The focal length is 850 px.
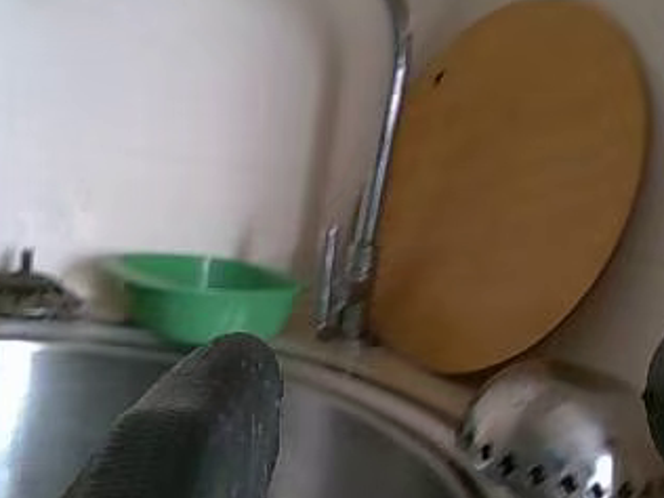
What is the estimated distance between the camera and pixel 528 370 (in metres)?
0.48

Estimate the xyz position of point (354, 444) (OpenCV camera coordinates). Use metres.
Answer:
(0.013, 0.117, 0.503)

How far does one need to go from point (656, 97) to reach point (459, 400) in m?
0.23

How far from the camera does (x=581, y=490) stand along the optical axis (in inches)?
16.29

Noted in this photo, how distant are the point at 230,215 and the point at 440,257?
17.7 cm

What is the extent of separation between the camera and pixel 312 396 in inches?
21.21

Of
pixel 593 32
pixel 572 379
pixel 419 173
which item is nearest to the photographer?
pixel 572 379

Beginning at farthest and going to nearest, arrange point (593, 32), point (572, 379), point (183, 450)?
1. point (593, 32)
2. point (572, 379)
3. point (183, 450)

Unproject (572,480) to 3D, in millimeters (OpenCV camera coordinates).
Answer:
(122, 117, 417)

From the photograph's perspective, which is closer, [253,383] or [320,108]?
[253,383]

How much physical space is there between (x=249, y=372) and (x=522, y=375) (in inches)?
16.15

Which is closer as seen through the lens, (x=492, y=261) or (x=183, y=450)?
(x=183, y=450)

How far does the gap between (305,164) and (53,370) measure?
10.62 inches

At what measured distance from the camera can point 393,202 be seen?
0.69 m

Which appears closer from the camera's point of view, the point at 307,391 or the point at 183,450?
the point at 183,450

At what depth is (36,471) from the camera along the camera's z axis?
1.776 feet

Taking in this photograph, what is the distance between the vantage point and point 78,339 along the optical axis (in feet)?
1.86

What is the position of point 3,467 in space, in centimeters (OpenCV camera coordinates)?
(-20.2, 13.5, 53.2)

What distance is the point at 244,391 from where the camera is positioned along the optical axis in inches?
3.28

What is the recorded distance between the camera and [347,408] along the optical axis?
20.51 inches

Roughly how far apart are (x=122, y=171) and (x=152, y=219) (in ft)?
0.14

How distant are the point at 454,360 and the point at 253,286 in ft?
0.59

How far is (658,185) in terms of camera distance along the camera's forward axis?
514 mm
